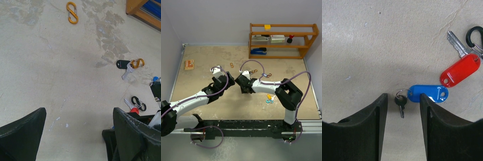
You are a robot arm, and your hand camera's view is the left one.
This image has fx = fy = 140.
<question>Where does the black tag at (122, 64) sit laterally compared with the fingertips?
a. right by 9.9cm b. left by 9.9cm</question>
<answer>a.</answer>
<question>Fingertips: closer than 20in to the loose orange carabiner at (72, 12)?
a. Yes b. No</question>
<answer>a.</answer>
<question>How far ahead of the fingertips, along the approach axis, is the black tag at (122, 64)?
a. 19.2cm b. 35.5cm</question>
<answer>a.</answer>
